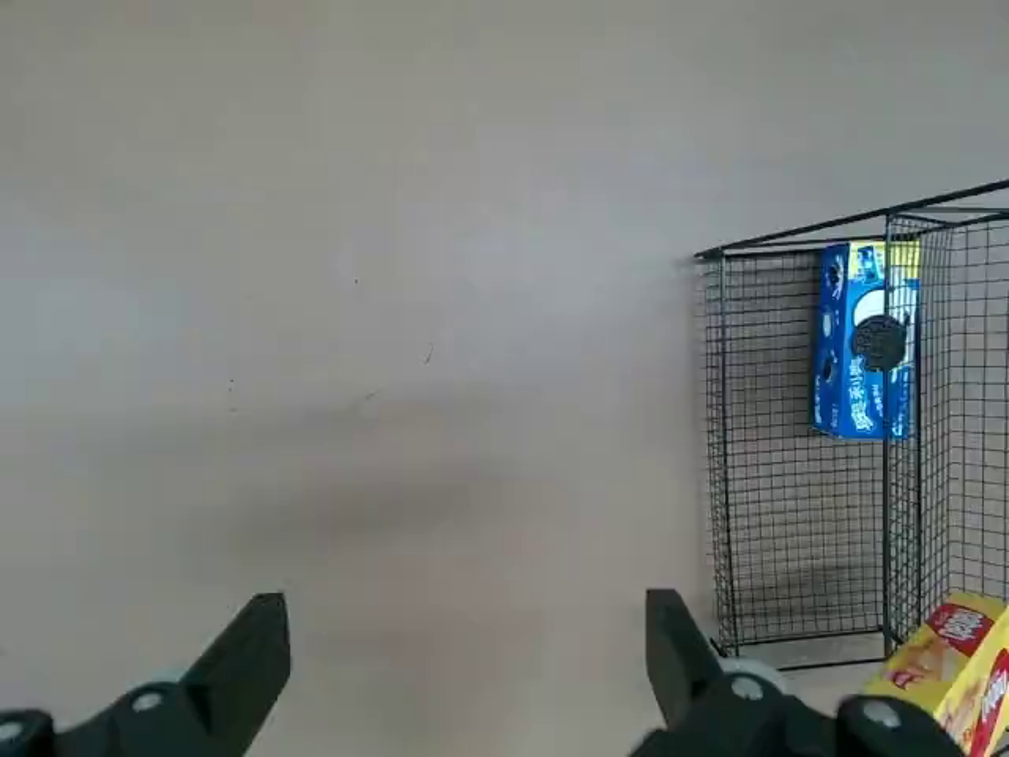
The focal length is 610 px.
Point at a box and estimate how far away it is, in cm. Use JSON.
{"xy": [863, 343], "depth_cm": 52.9}
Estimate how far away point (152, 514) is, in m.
0.598
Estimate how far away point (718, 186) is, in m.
0.576
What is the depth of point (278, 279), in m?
0.578
